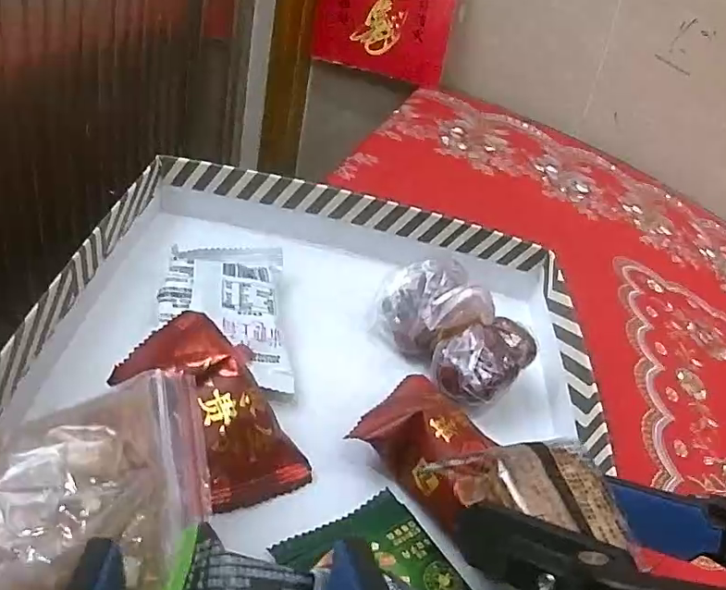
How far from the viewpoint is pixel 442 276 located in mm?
253

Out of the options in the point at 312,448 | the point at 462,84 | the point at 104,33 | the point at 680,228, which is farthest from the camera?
the point at 462,84

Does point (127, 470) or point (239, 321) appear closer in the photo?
point (127, 470)

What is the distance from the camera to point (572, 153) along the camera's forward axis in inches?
24.98

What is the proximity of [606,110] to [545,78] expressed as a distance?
89 millimetres

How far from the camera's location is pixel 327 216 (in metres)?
0.30

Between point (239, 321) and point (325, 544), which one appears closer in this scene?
point (325, 544)

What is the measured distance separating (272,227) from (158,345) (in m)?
0.13

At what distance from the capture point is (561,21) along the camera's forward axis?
638mm

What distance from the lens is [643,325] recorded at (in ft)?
1.19

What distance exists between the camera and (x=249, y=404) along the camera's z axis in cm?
18.0

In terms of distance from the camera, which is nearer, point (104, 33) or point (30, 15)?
point (30, 15)

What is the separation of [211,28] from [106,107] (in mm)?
194

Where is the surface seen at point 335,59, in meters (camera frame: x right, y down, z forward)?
(-0.022, -0.318, 0.722)

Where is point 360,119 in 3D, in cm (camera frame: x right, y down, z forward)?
(0.5, -25.0, 78.6)

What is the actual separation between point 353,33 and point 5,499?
2.347 ft

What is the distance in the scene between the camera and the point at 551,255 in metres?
0.31

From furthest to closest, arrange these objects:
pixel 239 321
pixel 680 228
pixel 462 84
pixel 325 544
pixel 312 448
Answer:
pixel 462 84, pixel 680 228, pixel 239 321, pixel 312 448, pixel 325 544

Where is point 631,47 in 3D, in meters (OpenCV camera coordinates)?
(0.359, -0.326, 0.626)

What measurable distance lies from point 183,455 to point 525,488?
0.311 ft

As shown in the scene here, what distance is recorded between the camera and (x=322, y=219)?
12.00 inches

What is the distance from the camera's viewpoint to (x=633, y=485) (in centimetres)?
16.4

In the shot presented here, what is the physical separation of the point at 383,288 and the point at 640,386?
16.8 centimetres
